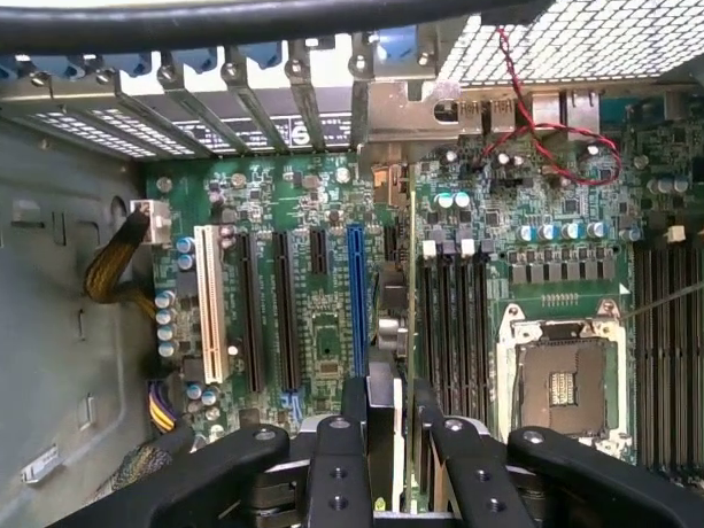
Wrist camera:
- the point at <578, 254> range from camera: 25.8cm
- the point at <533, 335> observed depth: 25.5cm
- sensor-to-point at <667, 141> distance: 25.7cm
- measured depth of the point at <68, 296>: 19.1cm
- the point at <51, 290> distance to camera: 18.0cm
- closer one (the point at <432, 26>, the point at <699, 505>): the point at <699, 505>
